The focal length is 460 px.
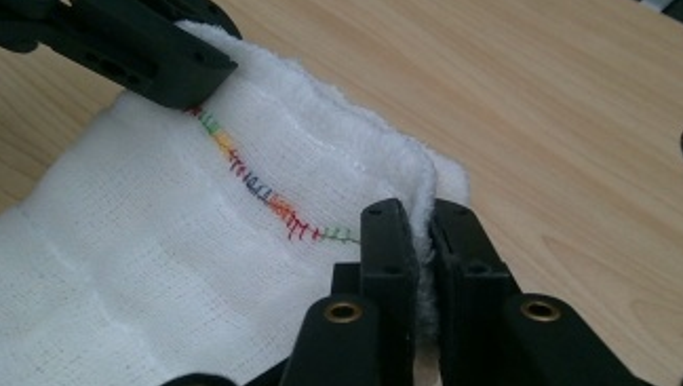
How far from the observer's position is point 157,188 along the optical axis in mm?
130

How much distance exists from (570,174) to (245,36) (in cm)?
16.9

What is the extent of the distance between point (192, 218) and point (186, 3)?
57 mm

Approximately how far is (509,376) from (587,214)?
140 millimetres

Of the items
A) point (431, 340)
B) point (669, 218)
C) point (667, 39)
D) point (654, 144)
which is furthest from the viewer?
point (667, 39)

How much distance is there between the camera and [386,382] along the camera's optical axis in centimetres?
7.3

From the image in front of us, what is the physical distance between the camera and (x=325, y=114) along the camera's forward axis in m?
0.12

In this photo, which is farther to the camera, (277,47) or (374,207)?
(277,47)

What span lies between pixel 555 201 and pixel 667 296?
54 mm

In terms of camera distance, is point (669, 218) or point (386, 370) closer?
point (386, 370)

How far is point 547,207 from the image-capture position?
18.3 cm

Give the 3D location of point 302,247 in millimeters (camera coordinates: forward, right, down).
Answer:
(105, -9, 13)

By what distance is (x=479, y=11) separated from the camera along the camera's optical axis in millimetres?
254

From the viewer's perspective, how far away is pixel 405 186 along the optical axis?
0.331 feet

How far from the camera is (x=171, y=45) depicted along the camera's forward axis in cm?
12.5

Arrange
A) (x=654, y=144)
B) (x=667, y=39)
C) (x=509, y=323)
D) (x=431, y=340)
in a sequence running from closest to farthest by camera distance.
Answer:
(x=509, y=323) < (x=431, y=340) < (x=654, y=144) < (x=667, y=39)

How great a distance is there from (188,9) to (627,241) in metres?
0.18

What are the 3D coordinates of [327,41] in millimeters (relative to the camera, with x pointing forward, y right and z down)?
(236, -6, -77)

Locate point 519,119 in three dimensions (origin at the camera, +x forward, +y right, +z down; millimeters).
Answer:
(210, 84, -35)

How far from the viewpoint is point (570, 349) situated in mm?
57

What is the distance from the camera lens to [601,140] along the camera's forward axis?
204 millimetres

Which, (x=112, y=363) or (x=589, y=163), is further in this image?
(x=589, y=163)
